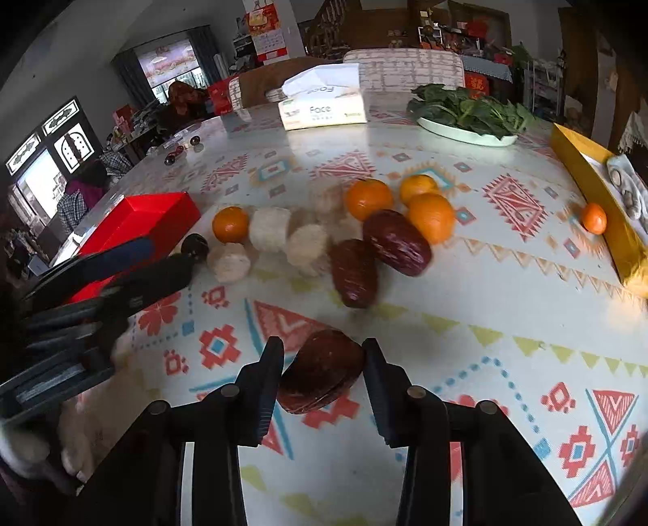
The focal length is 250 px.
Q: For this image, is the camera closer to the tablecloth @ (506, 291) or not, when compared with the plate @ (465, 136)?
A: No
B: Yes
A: B
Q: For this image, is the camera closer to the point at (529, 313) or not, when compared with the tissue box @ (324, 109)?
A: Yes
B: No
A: A
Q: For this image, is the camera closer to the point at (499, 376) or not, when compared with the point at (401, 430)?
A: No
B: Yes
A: A
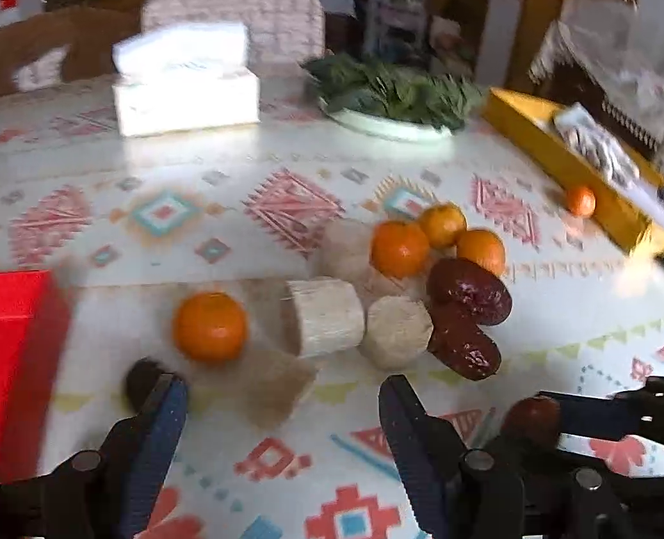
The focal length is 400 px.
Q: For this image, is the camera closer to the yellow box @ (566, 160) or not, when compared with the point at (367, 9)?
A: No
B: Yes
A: B
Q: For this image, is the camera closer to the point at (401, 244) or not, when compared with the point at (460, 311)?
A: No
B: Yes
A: A
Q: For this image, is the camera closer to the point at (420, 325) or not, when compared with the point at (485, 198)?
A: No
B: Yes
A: B
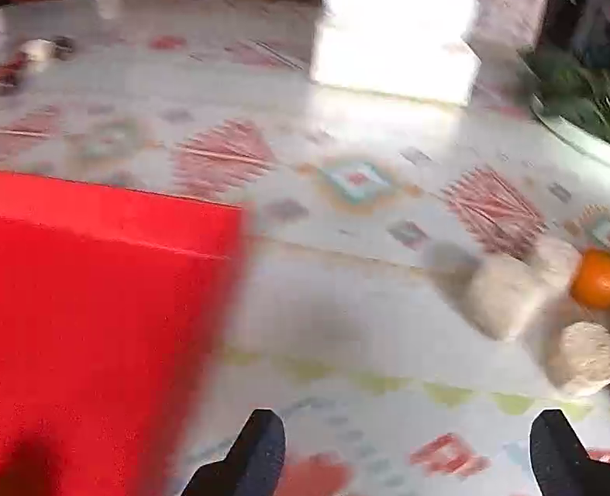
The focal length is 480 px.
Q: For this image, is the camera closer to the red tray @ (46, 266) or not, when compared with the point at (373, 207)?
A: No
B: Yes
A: B
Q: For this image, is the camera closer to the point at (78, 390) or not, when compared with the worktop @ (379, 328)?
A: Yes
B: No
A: A
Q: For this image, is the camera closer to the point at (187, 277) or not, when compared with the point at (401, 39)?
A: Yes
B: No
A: A
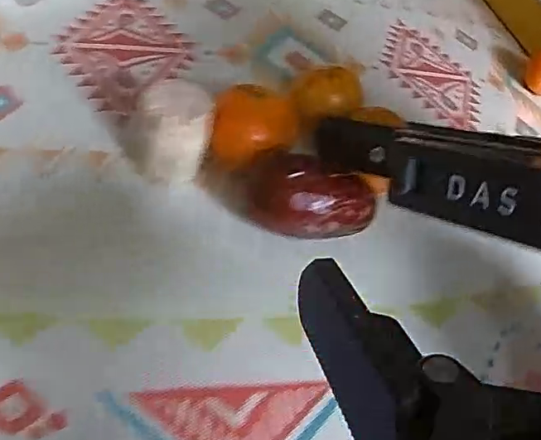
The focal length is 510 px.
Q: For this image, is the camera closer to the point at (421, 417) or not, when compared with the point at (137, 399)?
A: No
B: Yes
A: B
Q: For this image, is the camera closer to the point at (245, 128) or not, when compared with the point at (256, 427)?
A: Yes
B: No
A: B
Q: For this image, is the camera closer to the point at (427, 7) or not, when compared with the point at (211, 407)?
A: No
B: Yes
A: A
